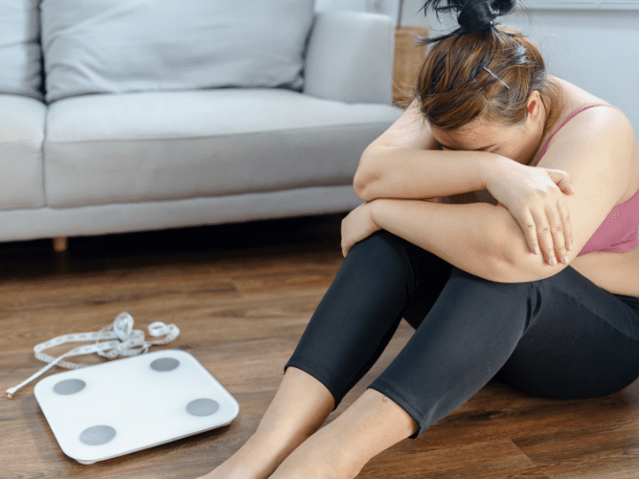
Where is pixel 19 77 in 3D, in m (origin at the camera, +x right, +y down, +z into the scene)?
(-0.95, -0.52, 2.01)

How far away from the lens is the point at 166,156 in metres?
1.65

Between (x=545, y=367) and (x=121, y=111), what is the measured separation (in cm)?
125

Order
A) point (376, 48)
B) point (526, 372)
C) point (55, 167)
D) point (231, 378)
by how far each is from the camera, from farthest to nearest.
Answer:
point (376, 48), point (55, 167), point (231, 378), point (526, 372)

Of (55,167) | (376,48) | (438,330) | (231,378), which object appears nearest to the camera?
(438,330)

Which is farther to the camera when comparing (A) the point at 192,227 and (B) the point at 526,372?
(A) the point at 192,227

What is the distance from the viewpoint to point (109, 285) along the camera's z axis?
169 centimetres

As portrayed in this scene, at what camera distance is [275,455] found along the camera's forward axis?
2.78 feet

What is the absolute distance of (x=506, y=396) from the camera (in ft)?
4.05

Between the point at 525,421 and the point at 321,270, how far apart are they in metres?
0.80

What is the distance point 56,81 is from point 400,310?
1545 millimetres

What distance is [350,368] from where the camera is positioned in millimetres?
916

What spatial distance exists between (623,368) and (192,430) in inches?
27.9

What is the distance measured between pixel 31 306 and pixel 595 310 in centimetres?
126

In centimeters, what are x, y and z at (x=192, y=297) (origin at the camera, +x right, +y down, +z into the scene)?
(-33, 15, 163)

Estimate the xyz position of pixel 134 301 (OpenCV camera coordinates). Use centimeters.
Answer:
(-46, 15, 159)

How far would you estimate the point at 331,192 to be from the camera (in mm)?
1890

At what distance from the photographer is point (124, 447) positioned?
3.31 ft

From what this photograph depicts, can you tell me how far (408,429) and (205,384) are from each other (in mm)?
512

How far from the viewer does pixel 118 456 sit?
3.32 ft

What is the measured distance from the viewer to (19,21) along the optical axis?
2.04 m

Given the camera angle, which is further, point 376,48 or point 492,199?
point 376,48

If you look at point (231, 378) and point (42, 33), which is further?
point (42, 33)
